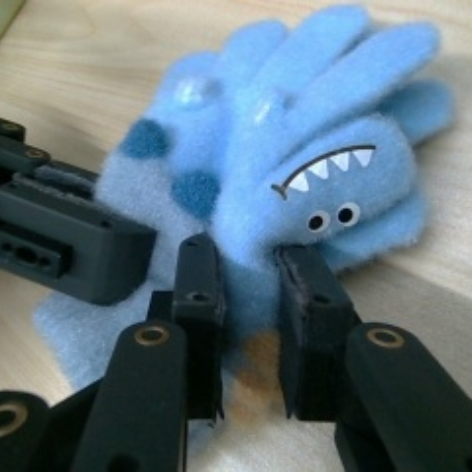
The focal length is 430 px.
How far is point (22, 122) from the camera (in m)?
0.211
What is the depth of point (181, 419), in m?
0.049
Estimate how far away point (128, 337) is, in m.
0.065
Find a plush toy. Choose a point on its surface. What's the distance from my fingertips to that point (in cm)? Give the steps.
Where the fingertips would meet: at (233, 260), depth ≈ 11.2 cm
Plush toy: at (262, 158), depth ≈ 8.9 cm
Ahead = object depth − fingertip depth = 8.9 − 11.2 = -2.3 cm
Right of the fingertips ≈ 0.4 cm
Down from the fingertips ≈ -2.3 cm
Straight-line distance = √(ahead² + right² + down²) = √((-2.3)² + 0.4² + (-2.3)²) = 3.3 cm
